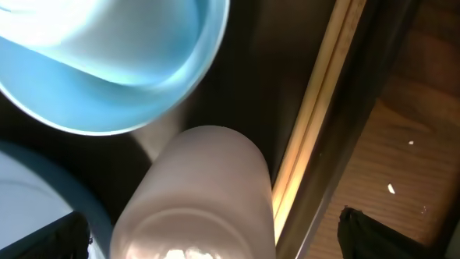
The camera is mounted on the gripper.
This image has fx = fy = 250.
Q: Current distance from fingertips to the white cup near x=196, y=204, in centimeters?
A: Close to 2.1 cm.
